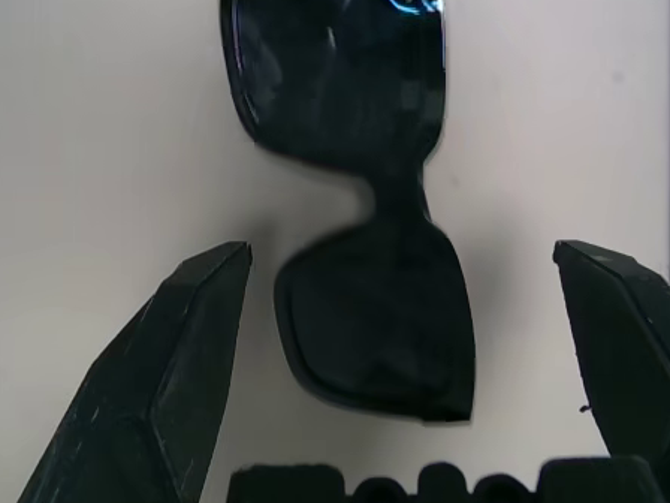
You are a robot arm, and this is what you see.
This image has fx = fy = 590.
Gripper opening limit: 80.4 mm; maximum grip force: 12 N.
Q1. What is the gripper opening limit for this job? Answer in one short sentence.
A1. The gripper opening limit is 80.4 mm.

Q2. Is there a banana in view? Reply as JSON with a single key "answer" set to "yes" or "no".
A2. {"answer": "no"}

Q3. In this picture, how far from the camera is the folded black sunglasses located at (350, 125) in centimeters? No need to be exact. Answer in a sentence.
A3. The folded black sunglasses located at (350, 125) are at a depth of 14 cm.

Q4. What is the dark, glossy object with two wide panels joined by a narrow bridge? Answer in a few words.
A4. A pair of sunglasses

Q5. Measured from the camera, is the point at (307, 343) farther than the point at (491, 466)? (Y/N)
A5. N.

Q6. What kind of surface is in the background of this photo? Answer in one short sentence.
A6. The background is a plain, pale, smooth surface.

Q7. What's the depth of the point at (207, 93) in this frame in centimeters? No need to be exact. Answer in a sentence.
A7. The camera is separated from the point at (207, 93) by 14 cm.

